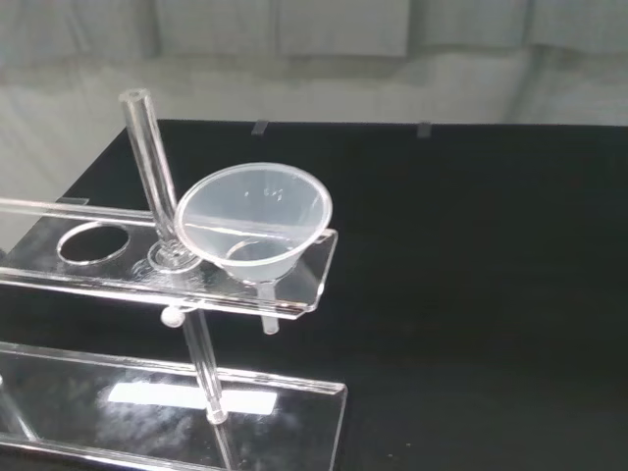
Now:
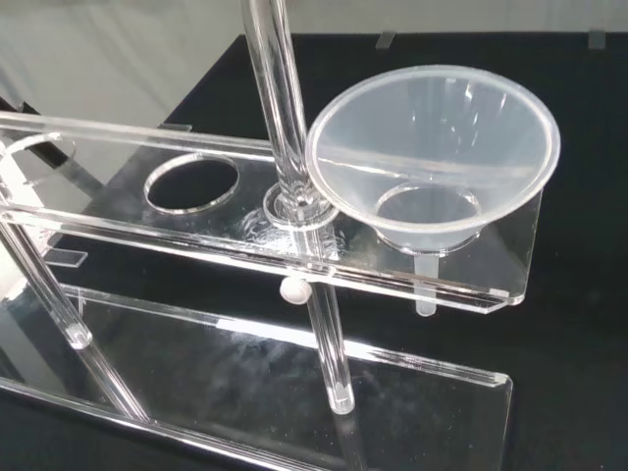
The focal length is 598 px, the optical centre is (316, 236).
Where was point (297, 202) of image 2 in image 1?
[173, 254]
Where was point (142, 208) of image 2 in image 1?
[56, 261]
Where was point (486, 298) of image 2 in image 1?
[294, 309]
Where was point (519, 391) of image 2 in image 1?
[353, 395]
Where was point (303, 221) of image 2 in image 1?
[177, 266]
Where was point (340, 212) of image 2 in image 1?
[202, 259]
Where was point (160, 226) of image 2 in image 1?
[70, 273]
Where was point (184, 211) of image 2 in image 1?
[89, 262]
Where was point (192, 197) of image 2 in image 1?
[95, 253]
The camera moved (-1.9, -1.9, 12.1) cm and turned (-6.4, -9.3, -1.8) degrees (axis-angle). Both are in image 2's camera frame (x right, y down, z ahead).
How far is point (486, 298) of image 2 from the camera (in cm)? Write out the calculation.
Match in image 1: (294, 309)
Lens distortion: small
Corrected for the turn = (294, 309) rotated by (6.4, 9.3, 1.8) degrees = (390, 243)
Shift in x = 390 − 486 = -96 px
Pixels from centre = 390 − 316 = 74 px
Depth = (focal length × move right − pixels from centre × move ahead) / shift = (598 × (-1.9) − 74 × 12.1) / (-96) = (-1136.2 − 895.4) / (-96) = -2031.6 / (-96) = 21.2 cm
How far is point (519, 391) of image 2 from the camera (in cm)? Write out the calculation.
Match in image 1: (353, 395)
Lens distortion: small
Corrected for the turn = (353, 395) rotated by (6.4, 9.3, 1.8) degrees = (446, 330)
Shift in x = 446 − 519 = -73 px
Pixels from centre = 446 − 316 = 130 px
Depth = (focal length × move right − pixels from centre × move ahead) / shift = (598 × (-1.9) − 130 × 12.1) / (-73) = (-1136.2 − 1573) / (-73) = -2709.2 / (-73) = 37.1 cm
